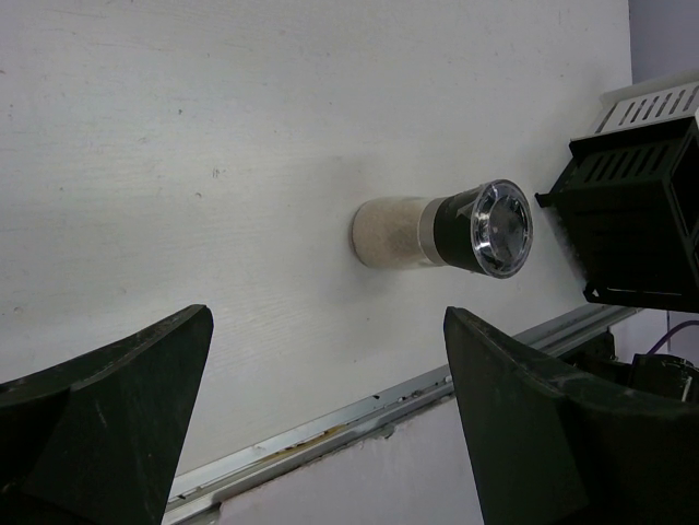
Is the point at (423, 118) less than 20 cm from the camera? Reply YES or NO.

NO

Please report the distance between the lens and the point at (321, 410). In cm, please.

35.5 cm

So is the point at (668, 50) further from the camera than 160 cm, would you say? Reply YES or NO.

NO

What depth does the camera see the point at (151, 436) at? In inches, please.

4.1 in

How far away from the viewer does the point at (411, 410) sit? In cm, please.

41.6 cm

